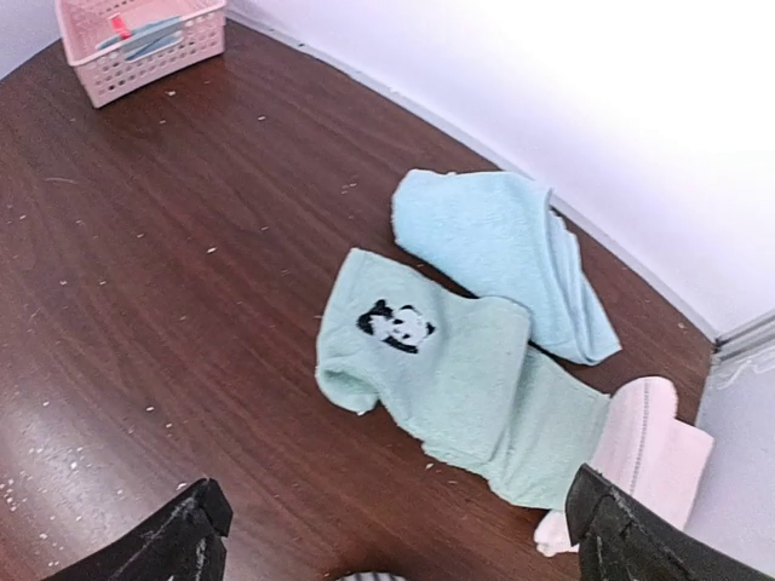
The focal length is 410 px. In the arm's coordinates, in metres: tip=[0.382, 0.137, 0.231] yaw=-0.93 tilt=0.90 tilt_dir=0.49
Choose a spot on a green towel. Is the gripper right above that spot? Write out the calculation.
Green towel: at (445, 357)
Spot straight below the gripper: (347, 491)
Error right in the picture: about 0.073 m
Error up in the picture: about 0.104 m
Picture right, in the arm's axes = (cos(yaw), sin(yaw)) = (cos(-0.93), sin(-0.93)) = (0.598, -0.802)
Picture up, in the arm's axes = (-sin(yaw), cos(yaw)) = (0.802, 0.598)
Move = error right * picture right + error up * picture up = 0.073 * (0.598, -0.802) + 0.104 * (0.802, 0.598) = (0.127, 0.004) m
Target = tip + move = (0.382, 0.137) + (0.127, 0.004) = (0.509, 0.141) m
Length of the move = sqrt(0.127^2 + 0.004^2) = 0.127 m
Lined up (within 0.02 m)? 0.127 >= 0.02, so no
